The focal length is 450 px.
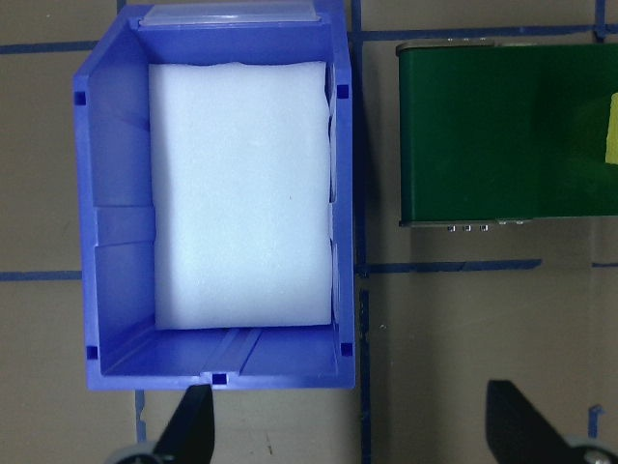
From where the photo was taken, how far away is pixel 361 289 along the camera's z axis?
465mm

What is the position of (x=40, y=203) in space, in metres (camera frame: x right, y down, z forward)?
(-0.287, -0.030, 0.469)

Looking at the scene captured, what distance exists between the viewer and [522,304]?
1.512 feet

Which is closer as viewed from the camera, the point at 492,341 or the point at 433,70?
the point at 433,70

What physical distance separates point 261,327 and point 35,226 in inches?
10.38

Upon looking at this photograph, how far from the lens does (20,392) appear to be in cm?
48.2

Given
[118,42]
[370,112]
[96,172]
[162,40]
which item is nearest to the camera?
[96,172]

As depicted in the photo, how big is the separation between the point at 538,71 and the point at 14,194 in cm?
52.2

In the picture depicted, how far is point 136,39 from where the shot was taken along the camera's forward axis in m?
0.399

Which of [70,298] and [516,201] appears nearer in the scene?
[516,201]

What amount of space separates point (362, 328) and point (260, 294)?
116 millimetres

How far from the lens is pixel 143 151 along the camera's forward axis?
0.414m

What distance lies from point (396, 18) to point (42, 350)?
50.8 centimetres

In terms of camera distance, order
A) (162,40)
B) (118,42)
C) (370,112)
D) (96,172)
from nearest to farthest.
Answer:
(96,172), (118,42), (162,40), (370,112)

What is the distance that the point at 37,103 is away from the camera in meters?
0.463

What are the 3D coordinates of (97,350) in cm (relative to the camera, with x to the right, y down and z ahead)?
(-16.2, 8.8, 33.4)

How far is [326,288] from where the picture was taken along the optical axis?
0.431 metres

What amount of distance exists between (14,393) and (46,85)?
13.04 inches

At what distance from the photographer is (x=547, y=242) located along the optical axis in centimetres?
45.6

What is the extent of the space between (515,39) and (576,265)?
0.780 ft

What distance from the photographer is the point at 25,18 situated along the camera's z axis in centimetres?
45.9

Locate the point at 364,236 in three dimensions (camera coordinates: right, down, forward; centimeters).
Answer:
(5.3, 0.4, 46.1)

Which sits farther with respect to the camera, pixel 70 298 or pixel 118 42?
pixel 70 298
